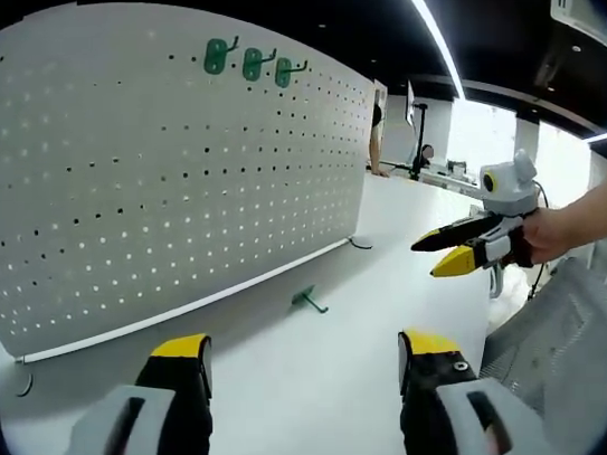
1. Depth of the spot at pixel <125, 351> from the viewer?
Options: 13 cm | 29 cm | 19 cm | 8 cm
19 cm
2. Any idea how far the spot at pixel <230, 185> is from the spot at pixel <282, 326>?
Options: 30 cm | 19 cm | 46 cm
19 cm
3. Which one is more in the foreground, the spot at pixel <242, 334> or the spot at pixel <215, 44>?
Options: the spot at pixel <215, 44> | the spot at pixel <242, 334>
the spot at pixel <215, 44>
